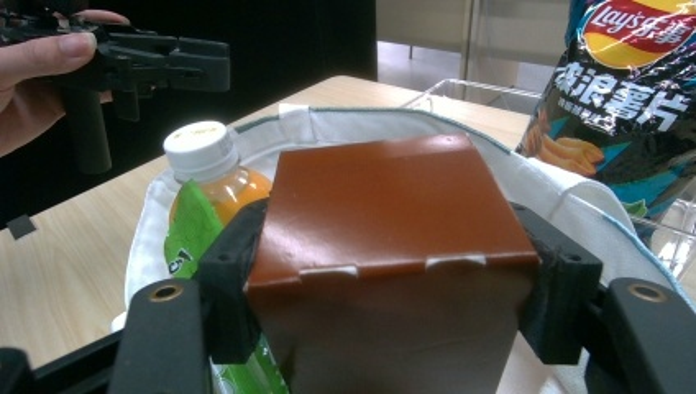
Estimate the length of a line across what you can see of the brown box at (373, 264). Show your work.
Actual span ≈ 5.5 cm
Edges: (255, 264), (537, 264)
Span in pixels = 537 - 255 = 282 px
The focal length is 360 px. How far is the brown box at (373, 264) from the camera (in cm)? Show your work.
Depth = focal length * actual span / span in pixels = 360 * 5.5 / 282 = 7.0 cm
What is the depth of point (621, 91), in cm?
24.3
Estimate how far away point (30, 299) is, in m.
0.321
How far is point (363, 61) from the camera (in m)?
1.479
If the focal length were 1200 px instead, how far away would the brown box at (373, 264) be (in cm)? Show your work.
Depth = focal length * actual span / span in pixels = 1200 * 5.5 / 282 = 23.4 cm
